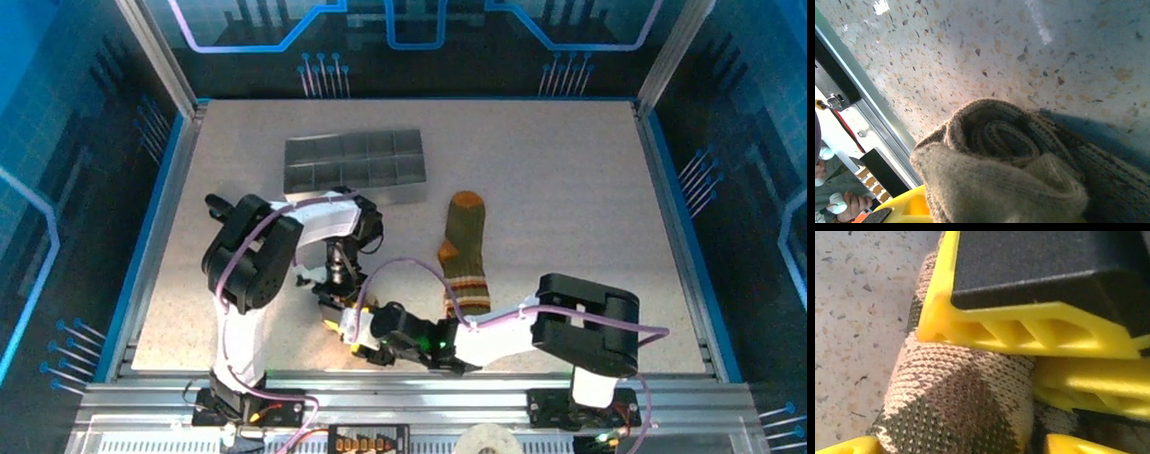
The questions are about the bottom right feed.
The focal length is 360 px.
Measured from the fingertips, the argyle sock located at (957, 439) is 1.0 cm away.
